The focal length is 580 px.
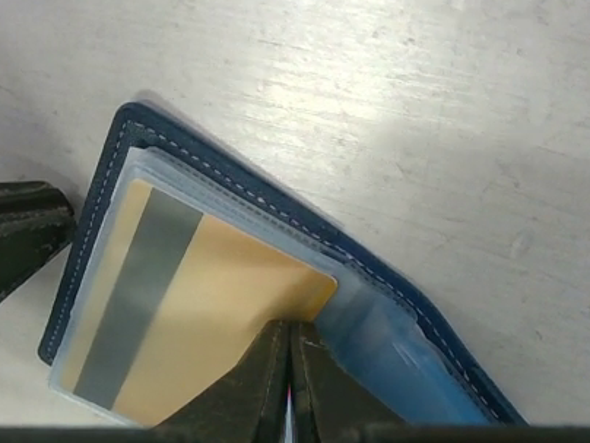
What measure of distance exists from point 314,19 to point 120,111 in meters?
0.053

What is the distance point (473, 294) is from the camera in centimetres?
12.8

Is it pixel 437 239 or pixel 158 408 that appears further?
pixel 158 408

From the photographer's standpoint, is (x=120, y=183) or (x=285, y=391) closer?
(x=285, y=391)

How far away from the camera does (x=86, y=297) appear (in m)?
0.156

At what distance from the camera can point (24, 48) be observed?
14.1 centimetres

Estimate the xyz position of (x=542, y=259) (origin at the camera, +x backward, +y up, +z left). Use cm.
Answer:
(-11.9, -0.8, -5.2)

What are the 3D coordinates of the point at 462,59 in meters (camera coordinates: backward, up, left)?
(-0.108, 0.030, -0.031)

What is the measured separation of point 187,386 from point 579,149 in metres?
0.117

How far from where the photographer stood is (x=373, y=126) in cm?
12.0

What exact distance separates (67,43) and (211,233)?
0.055 m

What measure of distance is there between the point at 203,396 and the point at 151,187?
6.1 cm

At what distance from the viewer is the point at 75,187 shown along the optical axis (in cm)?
15.5

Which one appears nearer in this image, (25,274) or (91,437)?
(91,437)

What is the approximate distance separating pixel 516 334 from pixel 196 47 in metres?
0.095

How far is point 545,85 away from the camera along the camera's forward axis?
4.13 inches

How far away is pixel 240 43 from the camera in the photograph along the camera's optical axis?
0.122 m

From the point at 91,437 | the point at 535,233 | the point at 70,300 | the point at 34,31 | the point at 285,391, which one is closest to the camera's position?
the point at 91,437

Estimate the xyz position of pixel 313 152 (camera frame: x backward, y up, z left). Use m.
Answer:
(-0.127, 0.015, -0.004)

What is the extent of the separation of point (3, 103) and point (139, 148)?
0.142 ft

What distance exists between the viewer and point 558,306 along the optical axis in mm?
123

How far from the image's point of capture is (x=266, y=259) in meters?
0.137

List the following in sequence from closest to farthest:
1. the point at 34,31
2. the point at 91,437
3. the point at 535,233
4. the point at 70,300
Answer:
the point at 91,437, the point at 535,233, the point at 34,31, the point at 70,300
